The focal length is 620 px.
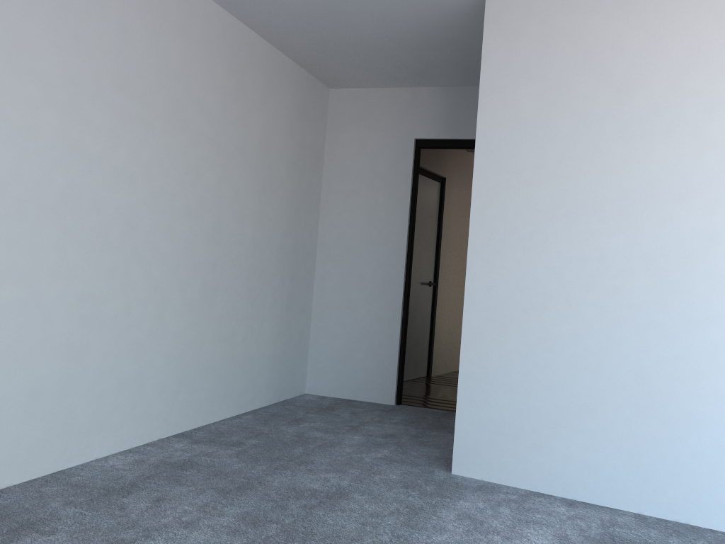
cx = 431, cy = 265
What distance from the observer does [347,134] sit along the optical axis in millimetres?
5063

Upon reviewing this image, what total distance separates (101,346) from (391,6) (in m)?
2.35

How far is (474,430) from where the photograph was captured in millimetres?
3141

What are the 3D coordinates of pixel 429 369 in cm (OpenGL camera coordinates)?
(-2, -108, -652)

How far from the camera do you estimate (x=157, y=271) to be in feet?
10.9

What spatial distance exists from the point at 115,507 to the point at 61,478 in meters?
0.46

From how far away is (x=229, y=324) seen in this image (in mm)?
3968

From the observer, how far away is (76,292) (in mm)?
2811

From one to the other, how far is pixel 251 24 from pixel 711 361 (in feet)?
10.7

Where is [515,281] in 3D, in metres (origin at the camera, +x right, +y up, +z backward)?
(0.42, -0.08, -3.10)

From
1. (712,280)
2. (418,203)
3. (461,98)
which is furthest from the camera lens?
(418,203)

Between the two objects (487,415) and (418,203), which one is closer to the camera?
(487,415)

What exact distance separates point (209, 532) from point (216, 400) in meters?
1.72

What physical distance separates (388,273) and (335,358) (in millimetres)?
817

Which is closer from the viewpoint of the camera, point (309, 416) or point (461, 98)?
point (309, 416)

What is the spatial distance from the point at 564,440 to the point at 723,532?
0.75 metres

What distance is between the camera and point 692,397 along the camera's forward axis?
8.95 feet

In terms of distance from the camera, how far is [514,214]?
312 cm

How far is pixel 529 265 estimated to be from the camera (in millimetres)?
3073

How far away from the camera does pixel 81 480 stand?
268cm

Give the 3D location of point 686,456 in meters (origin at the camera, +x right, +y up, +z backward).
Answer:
(1.12, -0.83, -2.73)

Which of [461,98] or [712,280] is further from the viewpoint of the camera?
[461,98]

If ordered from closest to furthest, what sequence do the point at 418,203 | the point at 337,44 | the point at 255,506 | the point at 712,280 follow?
the point at 255,506
the point at 712,280
the point at 337,44
the point at 418,203
